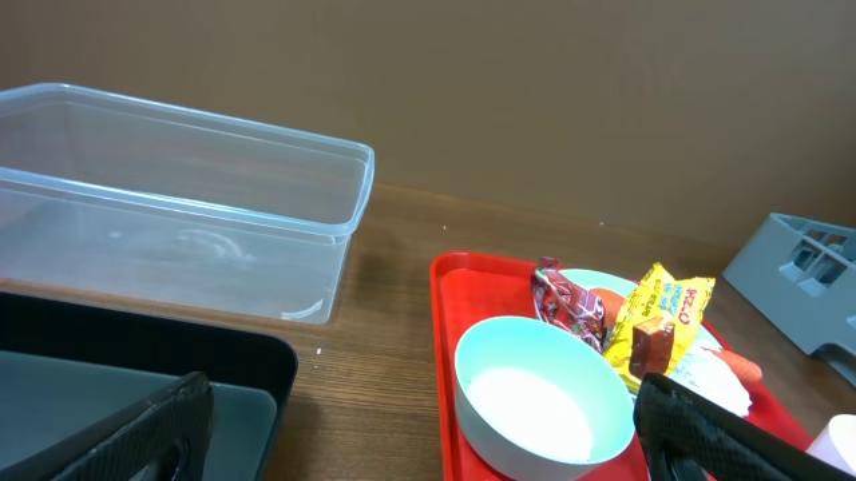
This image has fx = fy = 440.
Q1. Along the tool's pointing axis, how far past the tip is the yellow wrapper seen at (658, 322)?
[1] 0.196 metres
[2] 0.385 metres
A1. 1

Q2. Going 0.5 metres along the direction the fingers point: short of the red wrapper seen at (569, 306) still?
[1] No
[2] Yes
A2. 1

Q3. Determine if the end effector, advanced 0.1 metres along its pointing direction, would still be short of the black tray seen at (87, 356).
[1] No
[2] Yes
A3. 2

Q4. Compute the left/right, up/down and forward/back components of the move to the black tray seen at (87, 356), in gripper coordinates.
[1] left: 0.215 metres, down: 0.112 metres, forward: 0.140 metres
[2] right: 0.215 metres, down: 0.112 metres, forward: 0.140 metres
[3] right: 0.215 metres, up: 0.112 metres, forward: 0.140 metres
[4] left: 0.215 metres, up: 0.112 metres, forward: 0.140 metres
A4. 1

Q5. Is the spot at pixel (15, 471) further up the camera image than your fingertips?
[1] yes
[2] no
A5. 2

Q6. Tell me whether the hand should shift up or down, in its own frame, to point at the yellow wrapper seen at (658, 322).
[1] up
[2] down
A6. 2

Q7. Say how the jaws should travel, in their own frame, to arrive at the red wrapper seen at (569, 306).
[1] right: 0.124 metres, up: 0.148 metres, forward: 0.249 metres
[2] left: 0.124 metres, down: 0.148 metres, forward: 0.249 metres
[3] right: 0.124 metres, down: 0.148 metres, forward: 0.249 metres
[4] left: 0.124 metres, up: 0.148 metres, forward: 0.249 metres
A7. 3

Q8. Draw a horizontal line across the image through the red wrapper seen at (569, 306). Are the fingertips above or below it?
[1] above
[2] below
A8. 2

